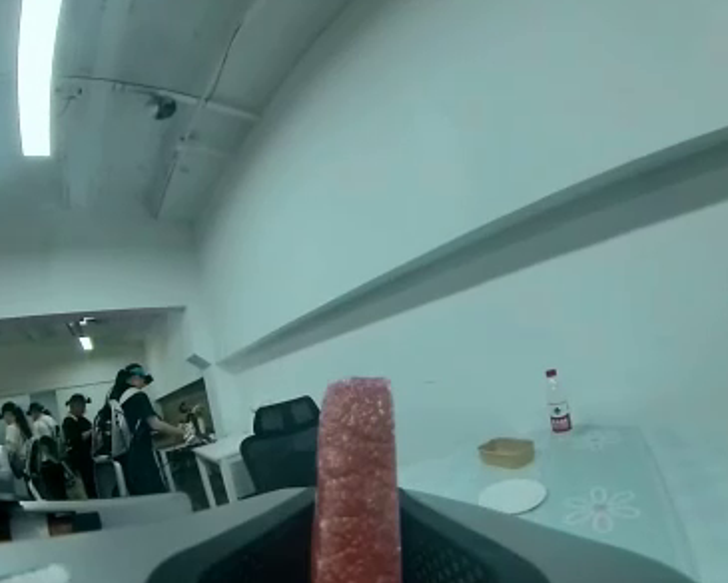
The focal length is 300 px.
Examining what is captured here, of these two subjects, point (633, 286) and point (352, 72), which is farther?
point (352, 72)

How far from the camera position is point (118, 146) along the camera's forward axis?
202.8cm

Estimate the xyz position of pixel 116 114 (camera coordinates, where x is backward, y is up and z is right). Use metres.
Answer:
(-1.743, 1.386, -1.780)

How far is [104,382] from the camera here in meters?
4.436

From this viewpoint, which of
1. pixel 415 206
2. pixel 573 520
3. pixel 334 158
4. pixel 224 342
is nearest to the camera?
pixel 573 520

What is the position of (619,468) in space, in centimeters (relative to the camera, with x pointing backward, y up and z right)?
(-50.1, -38.4, 60.8)

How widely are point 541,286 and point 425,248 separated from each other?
0.443 m

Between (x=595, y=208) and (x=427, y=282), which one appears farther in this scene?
(x=427, y=282)

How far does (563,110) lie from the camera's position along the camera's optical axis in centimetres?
79.7

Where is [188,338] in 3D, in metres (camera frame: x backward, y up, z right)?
(-2.839, -0.439, -1.832)

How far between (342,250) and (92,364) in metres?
5.989

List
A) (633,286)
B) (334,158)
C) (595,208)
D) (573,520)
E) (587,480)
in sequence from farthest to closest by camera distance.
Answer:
1. (334,158)
2. (595,208)
3. (633,286)
4. (587,480)
5. (573,520)

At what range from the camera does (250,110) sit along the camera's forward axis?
206.2 centimetres

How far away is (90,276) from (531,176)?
135.62 inches

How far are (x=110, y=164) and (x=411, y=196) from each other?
2694mm

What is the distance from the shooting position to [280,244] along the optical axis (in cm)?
187.8

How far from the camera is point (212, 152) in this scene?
7.539 ft

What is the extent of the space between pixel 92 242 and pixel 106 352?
140.60 inches

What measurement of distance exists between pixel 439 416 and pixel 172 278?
2.941 meters

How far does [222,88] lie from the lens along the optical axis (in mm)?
1795

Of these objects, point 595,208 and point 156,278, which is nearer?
point 595,208

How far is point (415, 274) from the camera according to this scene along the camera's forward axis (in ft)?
4.463

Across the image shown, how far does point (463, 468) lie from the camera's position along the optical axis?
79.5cm
